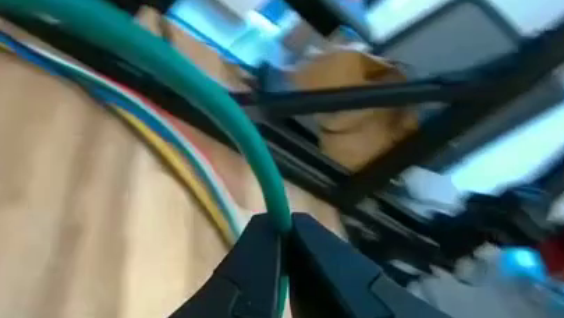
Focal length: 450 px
- Where along the depth axis is the spot at (x=55, y=254), counting from the camera?
1) 0.17 m 2) 0.28 m
- 2) 0.28 m
- Is the spot at (x=499, y=237) at a shallower depth than the spot at (x=194, y=158)?
1) Yes 2) No
- 2) No
- What distance is there between the spot at (x=138, y=208) and the spot at (x=194, y=158)?
1) 0.09 m 2) 0.14 m
- 1) 0.09 m
